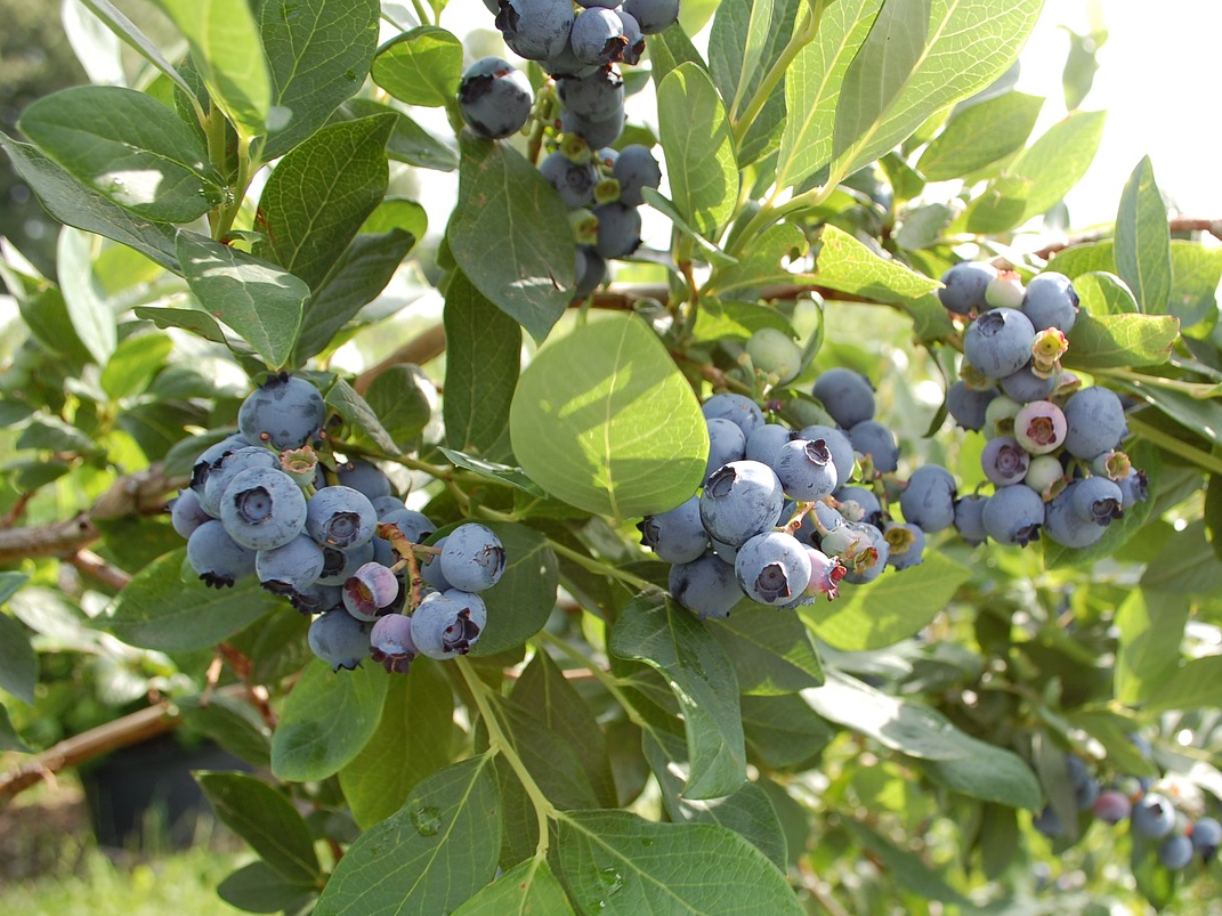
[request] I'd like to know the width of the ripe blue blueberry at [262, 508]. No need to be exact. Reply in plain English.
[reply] It's about 15 mm across.
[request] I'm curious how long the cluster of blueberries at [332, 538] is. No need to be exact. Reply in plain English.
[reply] Somewhere around 60 mm.
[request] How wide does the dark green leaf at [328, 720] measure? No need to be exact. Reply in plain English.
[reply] I'd estimate 19 mm.
